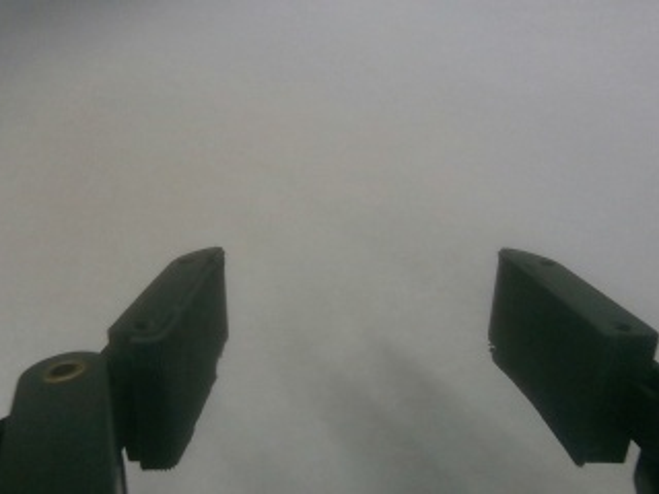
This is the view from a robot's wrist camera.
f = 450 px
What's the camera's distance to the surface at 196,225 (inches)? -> Around 7.2 in
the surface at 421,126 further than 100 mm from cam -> Yes
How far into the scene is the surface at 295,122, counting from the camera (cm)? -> Around 22.0 cm
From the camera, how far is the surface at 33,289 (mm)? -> Around 166 mm
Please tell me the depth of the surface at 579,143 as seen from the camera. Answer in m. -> Around 0.209 m
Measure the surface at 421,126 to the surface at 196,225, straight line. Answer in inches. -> Around 4.6 in
